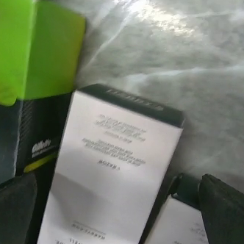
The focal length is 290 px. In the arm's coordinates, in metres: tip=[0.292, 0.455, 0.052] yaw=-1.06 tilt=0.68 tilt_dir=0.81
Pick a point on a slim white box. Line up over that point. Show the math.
Slim white box: pixel (105, 212)
Where the gripper would land: (115, 180)
Error right in the image ≈ -0.006 m
Error up in the image ≈ -0.019 m
Image right, in the arm's axes = (cos(yaw), sin(yaw)) = (cos(-1.06), sin(-1.06)) = (0.489, -0.872)
Image up, in the arm's axes = (-sin(yaw), cos(yaw)) = (0.872, 0.489)
Move = error right × image right + error up × image up = -0.006 × (0.489, -0.872) + (-0.019) × (0.872, 0.489) = (-0.020, -0.004) m
Goal = tip + move = (0.292, 0.455) + (-0.020, -0.004) = (0.272, 0.451) m
Length of the move = √((-0.020)² + (-0.004)²) = 0.02040 m
Already lined up (within 0.02 m)? 0.02040 ≥ 0.02, so no
